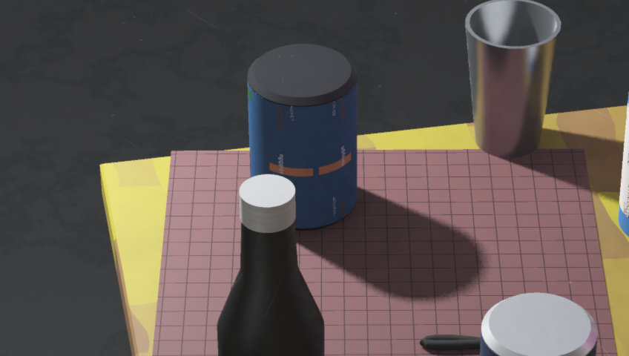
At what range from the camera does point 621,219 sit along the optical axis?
1.595m

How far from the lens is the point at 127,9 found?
10.588ft

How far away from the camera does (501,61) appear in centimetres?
161.1

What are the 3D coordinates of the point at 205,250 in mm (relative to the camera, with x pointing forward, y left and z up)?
(1582, 74, -49)

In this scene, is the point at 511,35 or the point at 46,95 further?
the point at 46,95

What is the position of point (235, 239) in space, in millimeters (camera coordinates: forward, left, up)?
(1592, 54, -42)

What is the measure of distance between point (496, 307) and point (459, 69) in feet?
5.827

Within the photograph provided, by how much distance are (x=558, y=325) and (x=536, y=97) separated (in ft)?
1.136

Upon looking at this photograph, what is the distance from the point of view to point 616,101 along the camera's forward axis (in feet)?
9.938

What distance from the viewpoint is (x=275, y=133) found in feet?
5.096

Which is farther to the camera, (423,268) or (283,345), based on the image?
(423,268)

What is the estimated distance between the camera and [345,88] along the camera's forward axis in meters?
1.547

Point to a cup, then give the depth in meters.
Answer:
(510, 73), 1.616 meters

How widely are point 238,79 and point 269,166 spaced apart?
4.967 ft

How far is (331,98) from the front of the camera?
1539mm

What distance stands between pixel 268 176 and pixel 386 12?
197.5 centimetres

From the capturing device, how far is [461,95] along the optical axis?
3045 millimetres

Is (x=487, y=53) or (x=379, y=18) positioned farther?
(x=379, y=18)
